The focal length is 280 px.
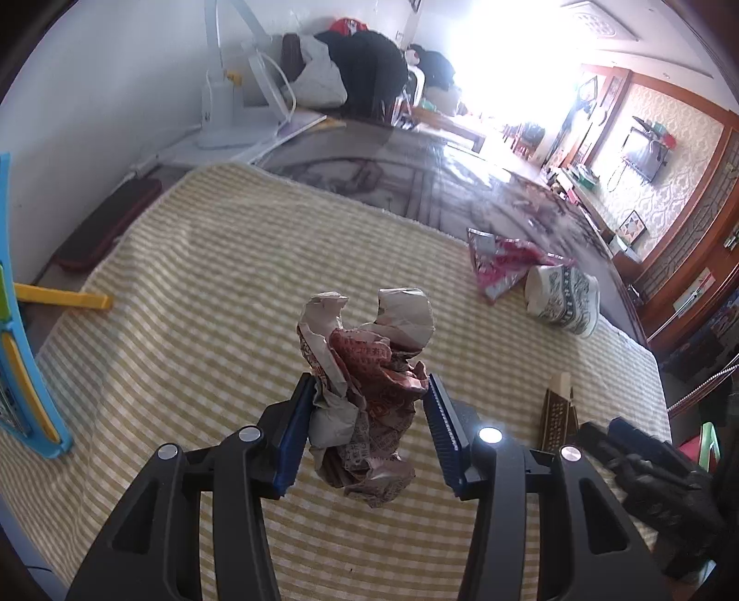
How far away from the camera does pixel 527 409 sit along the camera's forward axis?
0.638 ft

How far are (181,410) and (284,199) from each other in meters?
0.24

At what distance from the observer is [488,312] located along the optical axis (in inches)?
9.80

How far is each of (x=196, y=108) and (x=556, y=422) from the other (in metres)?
0.60

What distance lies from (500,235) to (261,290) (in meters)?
0.31

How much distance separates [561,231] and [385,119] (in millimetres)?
636

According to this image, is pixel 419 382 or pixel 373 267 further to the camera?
pixel 373 267

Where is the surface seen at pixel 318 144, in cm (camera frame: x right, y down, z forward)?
(-8.4, -27.8, 41.0)

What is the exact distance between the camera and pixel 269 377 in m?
0.17

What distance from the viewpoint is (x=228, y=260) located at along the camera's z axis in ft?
0.73

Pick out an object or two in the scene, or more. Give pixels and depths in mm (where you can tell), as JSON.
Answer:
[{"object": "white desk lamp", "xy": [222, 107], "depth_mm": 316}, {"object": "yellow-checked cloth", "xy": [208, 278], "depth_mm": 206}, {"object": "dark flat case", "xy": [106, 222]}, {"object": "crumpled red-and-white paper wrapper", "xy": [365, 370], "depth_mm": 99}]

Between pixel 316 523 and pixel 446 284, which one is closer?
pixel 316 523

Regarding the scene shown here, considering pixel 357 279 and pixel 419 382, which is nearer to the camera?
pixel 419 382

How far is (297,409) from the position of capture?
8.9 cm

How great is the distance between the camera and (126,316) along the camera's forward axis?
0.16 metres

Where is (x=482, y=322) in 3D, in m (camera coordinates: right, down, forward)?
(0.102, 0.010, 0.241)

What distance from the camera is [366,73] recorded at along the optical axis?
56.5 centimetres

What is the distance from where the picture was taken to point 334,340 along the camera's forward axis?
0.10m
